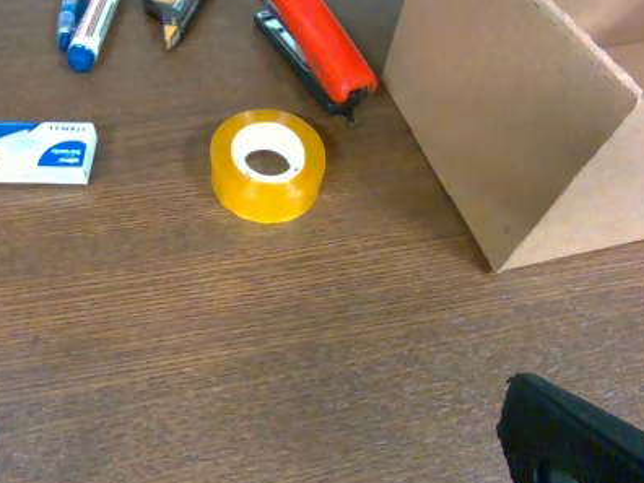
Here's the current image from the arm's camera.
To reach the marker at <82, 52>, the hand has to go left.
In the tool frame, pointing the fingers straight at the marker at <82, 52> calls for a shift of 93mm left and 26mm up.
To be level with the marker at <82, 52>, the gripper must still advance 227mm.
